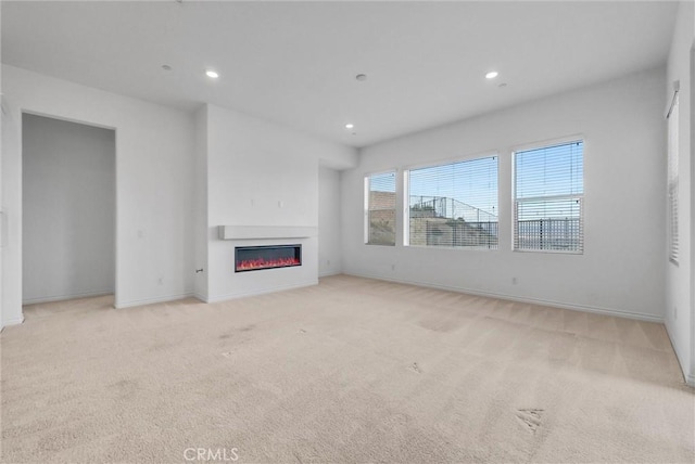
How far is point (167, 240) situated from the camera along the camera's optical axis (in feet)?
15.5

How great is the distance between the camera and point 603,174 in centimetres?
388

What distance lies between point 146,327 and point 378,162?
516 centimetres

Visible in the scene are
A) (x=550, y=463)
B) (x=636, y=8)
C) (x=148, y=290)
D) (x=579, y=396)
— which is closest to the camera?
(x=550, y=463)

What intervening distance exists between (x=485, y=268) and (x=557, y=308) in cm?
112

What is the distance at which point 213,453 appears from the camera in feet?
4.90

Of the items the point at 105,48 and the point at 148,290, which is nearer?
the point at 105,48

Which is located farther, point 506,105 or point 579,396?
point 506,105

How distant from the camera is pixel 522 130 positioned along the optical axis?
4527 mm

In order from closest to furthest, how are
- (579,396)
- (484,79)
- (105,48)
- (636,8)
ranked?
(579,396) < (636,8) < (105,48) < (484,79)

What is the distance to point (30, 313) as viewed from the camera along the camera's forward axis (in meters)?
3.90

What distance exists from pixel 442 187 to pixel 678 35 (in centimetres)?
336

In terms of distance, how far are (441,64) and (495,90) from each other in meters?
1.14

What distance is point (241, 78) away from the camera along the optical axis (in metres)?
3.76

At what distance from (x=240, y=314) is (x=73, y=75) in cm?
364

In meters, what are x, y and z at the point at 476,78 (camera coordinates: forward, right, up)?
(3.72, 1.62, 1.93)

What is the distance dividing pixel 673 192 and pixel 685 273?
132 centimetres

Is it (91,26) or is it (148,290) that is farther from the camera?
(148,290)

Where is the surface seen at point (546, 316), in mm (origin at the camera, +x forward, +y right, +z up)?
(3840, 2589, -1093)

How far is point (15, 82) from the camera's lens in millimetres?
3512

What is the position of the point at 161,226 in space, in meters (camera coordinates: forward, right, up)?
(4.65, -2.93, 0.09)

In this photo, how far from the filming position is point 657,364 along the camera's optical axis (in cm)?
246

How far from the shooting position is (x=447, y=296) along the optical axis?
16.2 feet
